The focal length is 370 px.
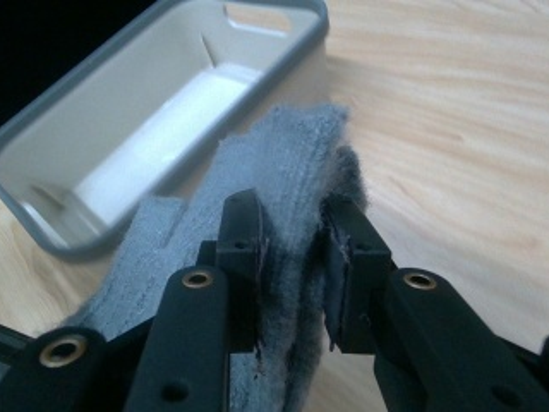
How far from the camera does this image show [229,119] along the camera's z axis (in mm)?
234

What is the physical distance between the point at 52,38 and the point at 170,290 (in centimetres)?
90.0

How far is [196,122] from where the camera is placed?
0.380m

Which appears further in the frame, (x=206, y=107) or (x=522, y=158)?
(x=206, y=107)

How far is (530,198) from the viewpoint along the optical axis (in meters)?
0.249

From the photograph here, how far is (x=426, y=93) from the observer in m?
0.325

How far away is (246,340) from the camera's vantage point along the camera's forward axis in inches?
3.13

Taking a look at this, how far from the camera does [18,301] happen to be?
0.999ft

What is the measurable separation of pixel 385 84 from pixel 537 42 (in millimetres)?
126

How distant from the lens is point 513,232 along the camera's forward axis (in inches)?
9.42

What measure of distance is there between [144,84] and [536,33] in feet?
1.194

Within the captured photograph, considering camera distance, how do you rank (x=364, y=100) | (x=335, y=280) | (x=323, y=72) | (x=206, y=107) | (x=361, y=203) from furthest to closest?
1. (x=206, y=107)
2. (x=364, y=100)
3. (x=323, y=72)
4. (x=361, y=203)
5. (x=335, y=280)

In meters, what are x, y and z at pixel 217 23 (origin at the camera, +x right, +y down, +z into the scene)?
(-0.059, -0.187, 0.378)

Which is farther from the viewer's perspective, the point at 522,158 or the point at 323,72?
the point at 323,72

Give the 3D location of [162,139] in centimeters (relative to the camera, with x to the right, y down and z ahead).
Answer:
(-11.7, -6.8, 37.8)

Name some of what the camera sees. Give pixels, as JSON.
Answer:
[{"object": "glove", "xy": [289, 163]}]

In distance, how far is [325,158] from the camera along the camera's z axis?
10.1 centimetres

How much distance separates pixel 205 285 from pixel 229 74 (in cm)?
38.1
